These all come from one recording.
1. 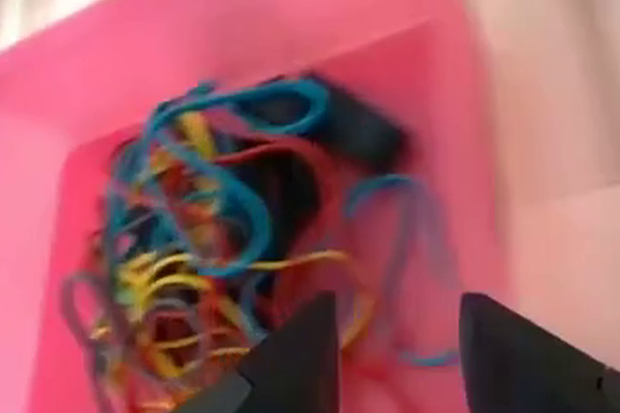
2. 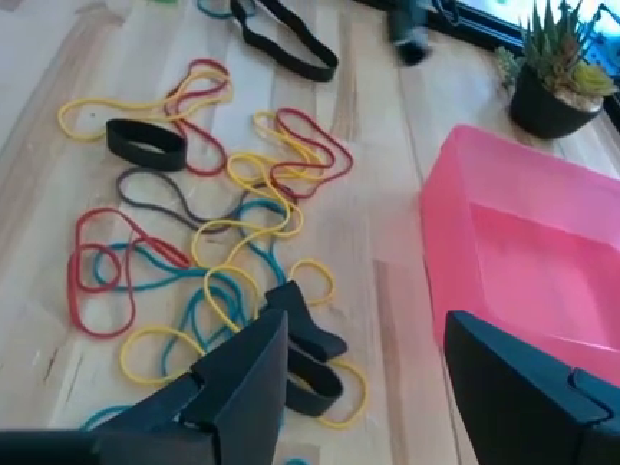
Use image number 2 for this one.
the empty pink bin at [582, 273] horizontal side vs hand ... Right
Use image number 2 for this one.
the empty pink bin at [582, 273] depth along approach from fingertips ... 30 centimeters
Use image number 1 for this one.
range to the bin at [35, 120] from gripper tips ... 26 centimeters
